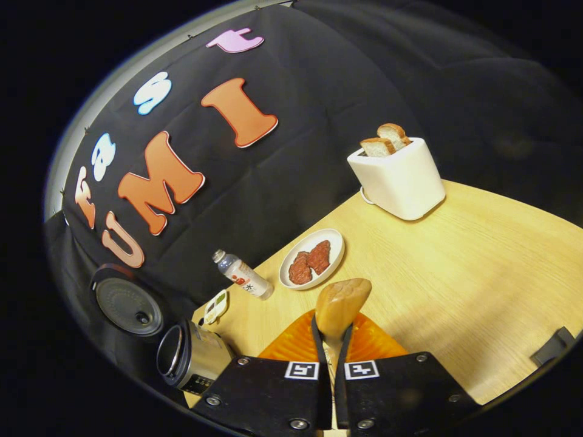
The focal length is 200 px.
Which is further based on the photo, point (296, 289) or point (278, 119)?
point (278, 119)

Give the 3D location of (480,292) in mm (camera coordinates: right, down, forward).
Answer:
(231, 108, 138)

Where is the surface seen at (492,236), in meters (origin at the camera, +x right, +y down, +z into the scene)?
(0.299, 0.029, 0.172)

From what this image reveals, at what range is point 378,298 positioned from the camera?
0.883ft

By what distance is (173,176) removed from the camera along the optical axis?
23.64 inches

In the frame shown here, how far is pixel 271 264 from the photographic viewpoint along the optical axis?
26.04 inches

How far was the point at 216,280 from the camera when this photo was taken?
0.787 metres

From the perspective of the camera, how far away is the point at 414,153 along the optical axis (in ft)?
0.853

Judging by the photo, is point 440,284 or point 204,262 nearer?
point 440,284

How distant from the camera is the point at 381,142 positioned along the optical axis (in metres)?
0.289

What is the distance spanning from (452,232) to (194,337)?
1.762 ft

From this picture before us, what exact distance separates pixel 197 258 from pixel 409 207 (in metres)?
0.777

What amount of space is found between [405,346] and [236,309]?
0.539 m

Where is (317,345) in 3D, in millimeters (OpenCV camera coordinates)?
(10, 78, 84)

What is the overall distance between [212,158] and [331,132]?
1.383ft

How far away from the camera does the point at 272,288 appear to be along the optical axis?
0.510 meters

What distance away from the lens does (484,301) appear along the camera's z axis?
12.5 centimetres

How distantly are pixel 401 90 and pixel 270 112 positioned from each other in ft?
1.580

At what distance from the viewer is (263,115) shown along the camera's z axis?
0.562 meters

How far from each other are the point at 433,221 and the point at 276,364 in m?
0.376

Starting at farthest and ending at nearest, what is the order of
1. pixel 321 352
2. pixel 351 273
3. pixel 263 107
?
pixel 263 107 → pixel 351 273 → pixel 321 352

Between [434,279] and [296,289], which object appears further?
[296,289]

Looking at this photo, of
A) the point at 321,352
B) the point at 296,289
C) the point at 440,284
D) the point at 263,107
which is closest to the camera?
the point at 321,352
